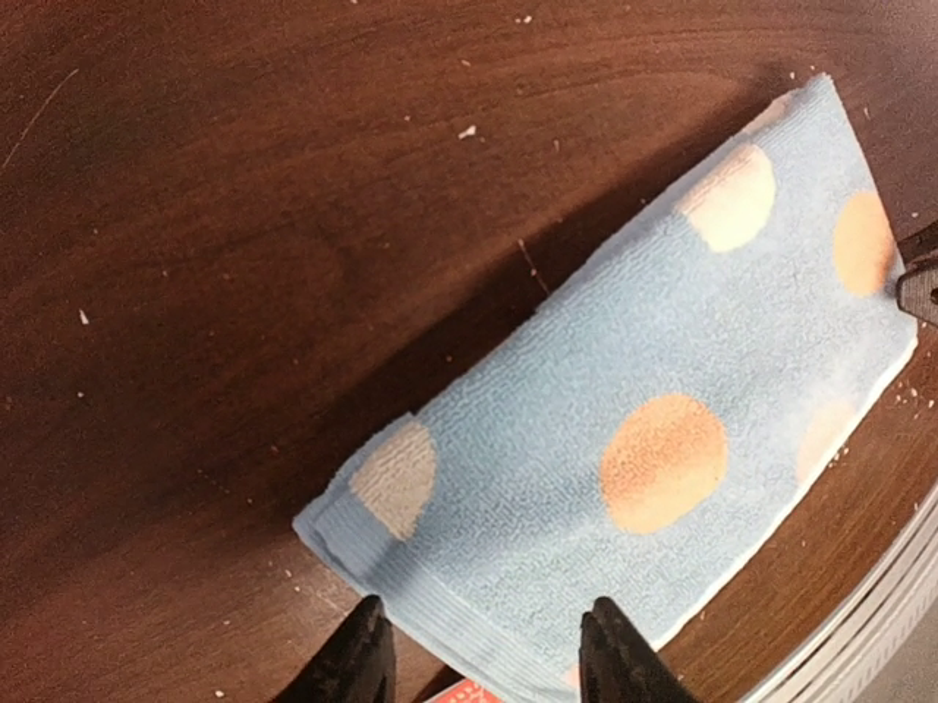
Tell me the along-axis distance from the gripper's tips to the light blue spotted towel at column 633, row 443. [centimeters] 5.4 cm
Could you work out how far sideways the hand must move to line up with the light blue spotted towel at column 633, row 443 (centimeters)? right 4.3 cm
